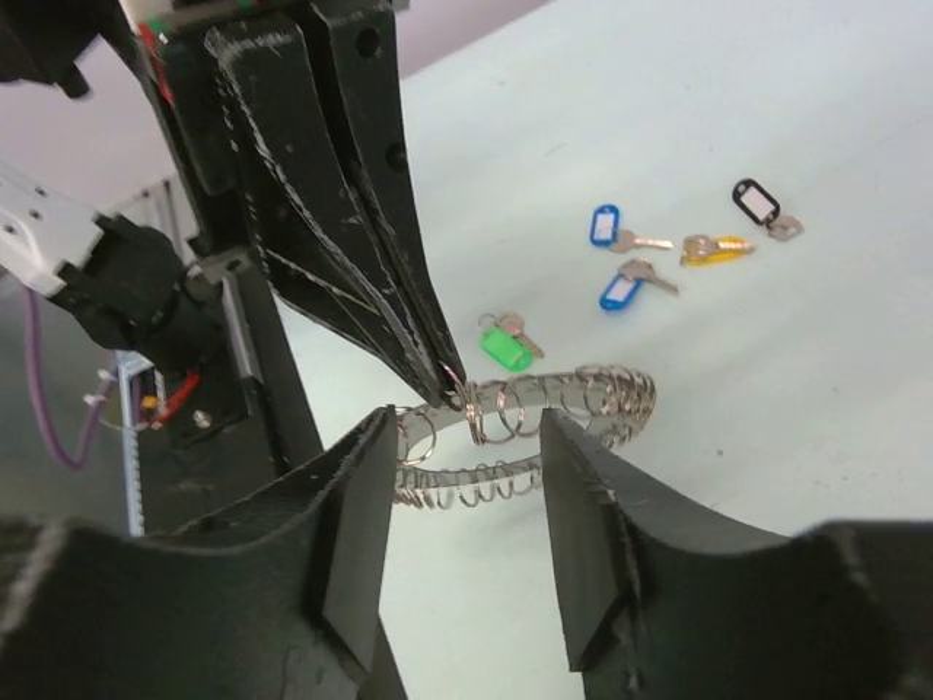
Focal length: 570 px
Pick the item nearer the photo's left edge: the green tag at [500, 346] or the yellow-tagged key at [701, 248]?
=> The green tag.
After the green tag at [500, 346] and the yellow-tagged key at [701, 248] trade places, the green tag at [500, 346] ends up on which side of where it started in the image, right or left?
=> Right.
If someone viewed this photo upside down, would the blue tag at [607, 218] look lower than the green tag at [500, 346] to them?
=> Yes.
